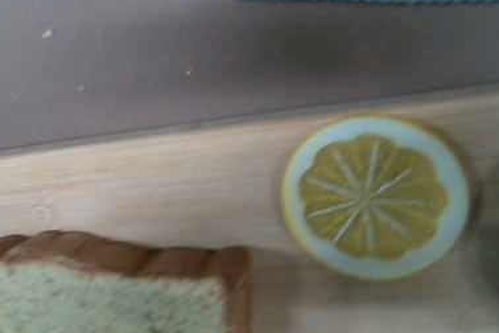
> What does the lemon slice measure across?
About 5.9 cm
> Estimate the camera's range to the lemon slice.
About 16.9 cm
